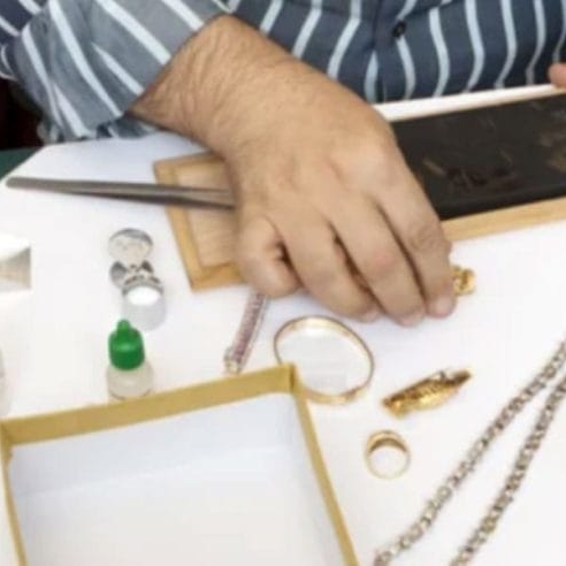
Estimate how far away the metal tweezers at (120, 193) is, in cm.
109.0
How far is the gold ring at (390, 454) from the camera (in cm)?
97.7
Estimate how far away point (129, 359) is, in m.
0.966
